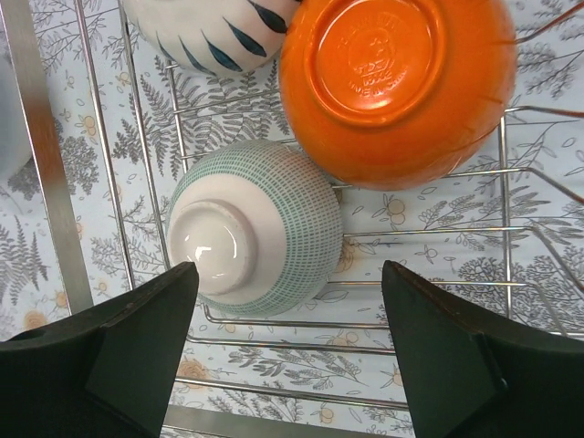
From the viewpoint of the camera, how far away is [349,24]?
139mm

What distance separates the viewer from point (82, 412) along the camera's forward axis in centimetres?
7.0

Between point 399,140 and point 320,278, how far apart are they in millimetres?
89

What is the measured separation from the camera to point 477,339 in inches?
2.85

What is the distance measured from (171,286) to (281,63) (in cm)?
11.6

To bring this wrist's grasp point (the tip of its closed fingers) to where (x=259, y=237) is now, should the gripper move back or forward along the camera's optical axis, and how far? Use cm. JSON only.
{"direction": "forward", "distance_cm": 2.6}

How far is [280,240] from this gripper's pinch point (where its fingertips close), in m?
0.031

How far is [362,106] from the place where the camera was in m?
0.144

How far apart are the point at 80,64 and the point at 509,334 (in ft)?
1.117

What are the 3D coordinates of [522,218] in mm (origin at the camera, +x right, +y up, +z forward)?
(132, 3, 204)

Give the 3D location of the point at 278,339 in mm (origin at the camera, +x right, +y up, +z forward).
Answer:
(-10, -89, 273)

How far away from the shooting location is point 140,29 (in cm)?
18.1

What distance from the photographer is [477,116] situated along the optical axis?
0.146 meters

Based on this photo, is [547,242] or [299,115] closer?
[299,115]

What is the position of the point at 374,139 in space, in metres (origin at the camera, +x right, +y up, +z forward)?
(0.034, 0.035, 0.150)

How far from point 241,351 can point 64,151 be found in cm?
23.1

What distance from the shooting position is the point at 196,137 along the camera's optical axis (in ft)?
0.868

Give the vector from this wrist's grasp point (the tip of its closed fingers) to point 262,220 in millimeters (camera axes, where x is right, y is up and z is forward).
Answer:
(-13, 20, 27)

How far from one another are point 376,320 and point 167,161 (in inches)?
7.66

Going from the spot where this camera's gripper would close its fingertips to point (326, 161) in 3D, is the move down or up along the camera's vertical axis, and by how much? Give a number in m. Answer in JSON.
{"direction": "up", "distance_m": 0.050}

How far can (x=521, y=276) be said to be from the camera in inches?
8.26

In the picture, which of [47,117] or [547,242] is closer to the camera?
[47,117]

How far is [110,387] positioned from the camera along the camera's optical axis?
0.260 ft

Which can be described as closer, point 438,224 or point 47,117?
point 47,117

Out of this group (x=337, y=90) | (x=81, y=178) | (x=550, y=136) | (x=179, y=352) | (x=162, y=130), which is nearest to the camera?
(x=179, y=352)

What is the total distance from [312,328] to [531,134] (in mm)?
184

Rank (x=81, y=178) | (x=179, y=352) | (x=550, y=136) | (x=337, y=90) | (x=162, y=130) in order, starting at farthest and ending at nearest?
(x=81, y=178)
(x=162, y=130)
(x=550, y=136)
(x=337, y=90)
(x=179, y=352)
